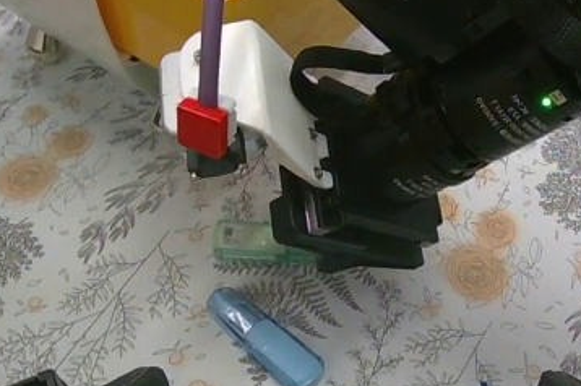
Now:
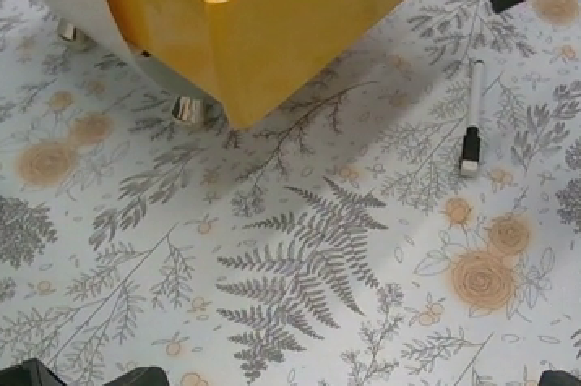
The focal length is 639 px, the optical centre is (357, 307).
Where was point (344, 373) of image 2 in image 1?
[351, 371]
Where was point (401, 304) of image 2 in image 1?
[400, 299]
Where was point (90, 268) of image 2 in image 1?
[81, 281]
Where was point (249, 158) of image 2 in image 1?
hidden
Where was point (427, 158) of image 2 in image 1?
hidden
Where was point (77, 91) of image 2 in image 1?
[51, 104]
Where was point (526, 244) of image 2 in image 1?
[513, 235]
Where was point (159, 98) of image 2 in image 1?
[138, 108]
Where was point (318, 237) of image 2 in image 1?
hidden
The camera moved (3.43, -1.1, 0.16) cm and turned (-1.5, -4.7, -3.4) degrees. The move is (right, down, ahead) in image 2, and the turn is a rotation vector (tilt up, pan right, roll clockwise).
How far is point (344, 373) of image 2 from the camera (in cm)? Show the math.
Match in image 1: (351, 371)
Lens distortion: small
Without the rotation = (351, 371) rotated by (1.5, 4.7, 3.4) degrees = (400, 355)
Disparity in x = 400 - 344 = 56 px
Pixels from centre = 400 - 357 = 43 px
Depth = (focal length * move right - pixels from centre * move ahead) / disparity = (639 * 3.43 - 43 * 0.16) / 56 = (2191.77 - 6.88) / 56 = 2184.89 / 56 = 39.0 cm
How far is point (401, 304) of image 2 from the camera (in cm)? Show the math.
Match in image 1: (400, 299)
Lens distortion: small
Without the rotation = (400, 299) rotated by (1.5, 4.7, 3.4) degrees = (454, 286)
Disparity in x = 454 - 401 = 53 px
Pixels from centre = 454 - 357 = 97 px
Depth = (focal length * move right - pixels from centre * move ahead) / disparity = (639 * 3.43 - 97 * 0.16) / 53 = (2191.77 - 15.52) / 53 = 2176.25 / 53 = 41.1 cm
